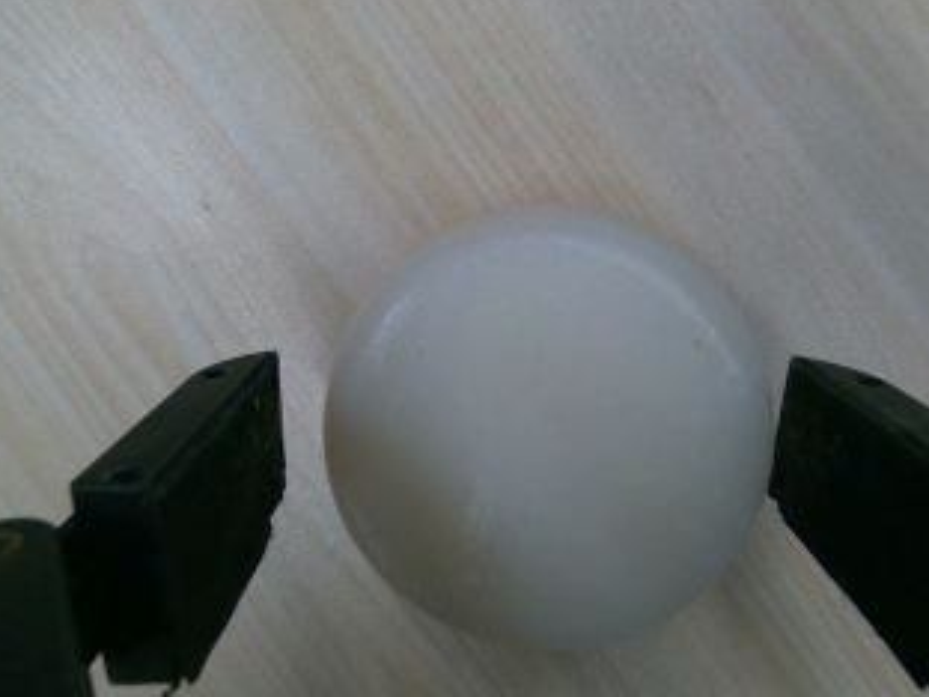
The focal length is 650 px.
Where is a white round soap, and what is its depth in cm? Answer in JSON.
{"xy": [549, 403], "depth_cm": 8.8}
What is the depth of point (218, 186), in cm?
12.3
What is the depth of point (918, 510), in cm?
6.8
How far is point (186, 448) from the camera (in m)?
0.070
